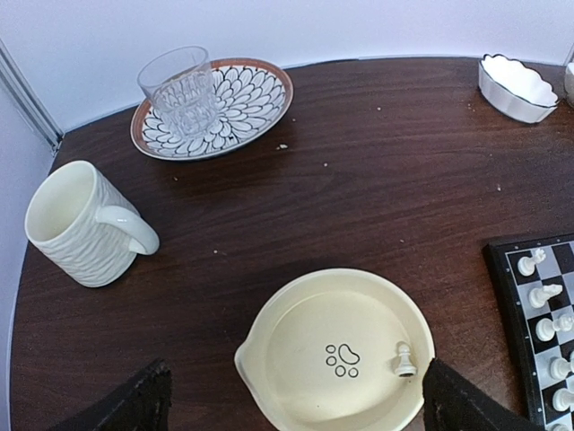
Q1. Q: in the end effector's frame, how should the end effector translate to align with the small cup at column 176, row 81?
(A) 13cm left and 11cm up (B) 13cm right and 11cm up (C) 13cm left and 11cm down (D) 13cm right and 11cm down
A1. A

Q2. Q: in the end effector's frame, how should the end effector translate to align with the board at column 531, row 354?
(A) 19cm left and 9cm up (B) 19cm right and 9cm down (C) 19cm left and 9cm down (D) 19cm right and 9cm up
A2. B

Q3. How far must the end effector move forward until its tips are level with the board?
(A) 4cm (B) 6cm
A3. B

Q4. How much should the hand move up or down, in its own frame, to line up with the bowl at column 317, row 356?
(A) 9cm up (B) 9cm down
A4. B

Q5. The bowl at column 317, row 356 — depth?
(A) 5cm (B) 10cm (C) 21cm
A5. C

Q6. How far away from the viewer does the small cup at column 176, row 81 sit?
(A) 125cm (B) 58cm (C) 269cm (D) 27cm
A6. D

